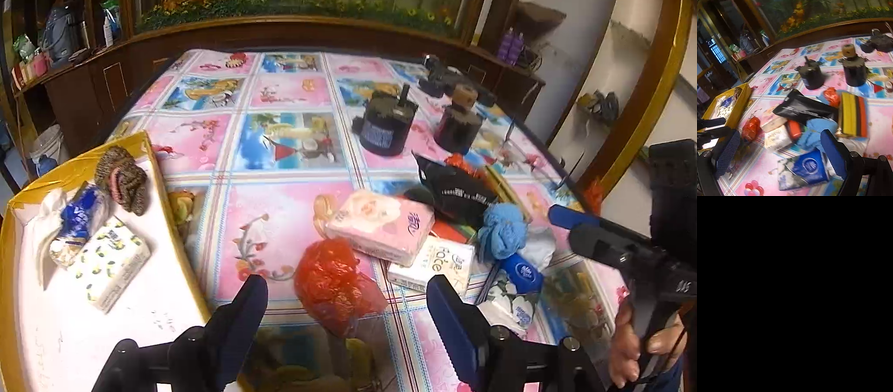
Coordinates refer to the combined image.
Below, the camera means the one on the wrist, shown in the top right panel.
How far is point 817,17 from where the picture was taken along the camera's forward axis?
1.09 m

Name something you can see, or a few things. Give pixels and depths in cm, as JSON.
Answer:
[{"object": "yellow-black-red striped block", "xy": [853, 115], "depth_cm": 16.7}, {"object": "black pouch", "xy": [804, 109], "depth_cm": 19.9}, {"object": "blue-white tissue pack", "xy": [805, 170], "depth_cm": 13.9}]

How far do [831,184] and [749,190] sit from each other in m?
0.15

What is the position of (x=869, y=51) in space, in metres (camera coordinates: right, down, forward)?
(0.278, -0.168, 0.328)

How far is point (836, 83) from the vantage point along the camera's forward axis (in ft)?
0.97

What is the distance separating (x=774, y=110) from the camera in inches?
8.57

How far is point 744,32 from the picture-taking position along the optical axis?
5.548 ft

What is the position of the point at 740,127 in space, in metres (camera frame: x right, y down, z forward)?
(-0.168, 0.094, 0.320)

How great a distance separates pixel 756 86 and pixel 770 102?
0.19 m

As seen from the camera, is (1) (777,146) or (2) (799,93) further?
(2) (799,93)

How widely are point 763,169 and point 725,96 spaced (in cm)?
40.5

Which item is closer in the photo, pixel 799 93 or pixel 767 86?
pixel 799 93

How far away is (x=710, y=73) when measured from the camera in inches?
139.39

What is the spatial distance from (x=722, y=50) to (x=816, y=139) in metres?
2.72

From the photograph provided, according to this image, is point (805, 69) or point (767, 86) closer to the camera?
point (805, 69)

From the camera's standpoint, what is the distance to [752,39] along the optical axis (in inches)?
65.16

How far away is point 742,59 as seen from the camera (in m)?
1.84

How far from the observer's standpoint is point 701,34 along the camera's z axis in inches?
95.90
